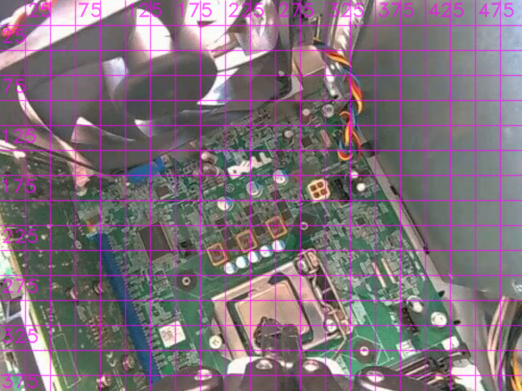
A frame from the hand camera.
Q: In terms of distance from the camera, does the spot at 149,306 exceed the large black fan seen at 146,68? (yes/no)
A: yes
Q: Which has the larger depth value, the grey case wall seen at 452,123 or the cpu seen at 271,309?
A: cpu
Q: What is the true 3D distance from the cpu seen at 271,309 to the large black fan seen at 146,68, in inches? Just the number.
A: 5.7
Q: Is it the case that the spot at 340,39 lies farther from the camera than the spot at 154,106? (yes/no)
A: yes
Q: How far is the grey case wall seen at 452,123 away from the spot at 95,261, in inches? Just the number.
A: 7.4
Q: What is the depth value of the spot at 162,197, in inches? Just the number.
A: 8.9
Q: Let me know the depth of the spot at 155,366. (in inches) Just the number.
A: 8.2
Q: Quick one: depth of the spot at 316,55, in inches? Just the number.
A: 7.9
